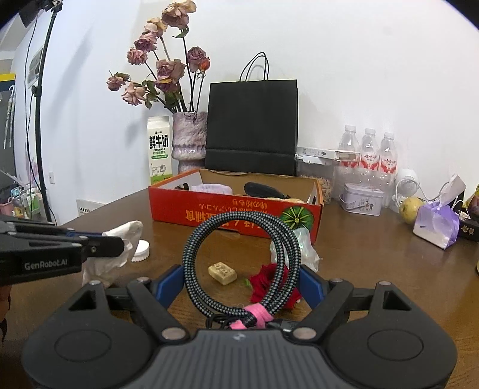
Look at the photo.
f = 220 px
What is the length of the small tan block at pixel (220, 272) at its widest or tallest, whichever is longer? Roughly is fine. 35 mm
Which is the far one, the red rose at pixel (260, 282) or the red cardboard box at pixel (172, 206)? the red cardboard box
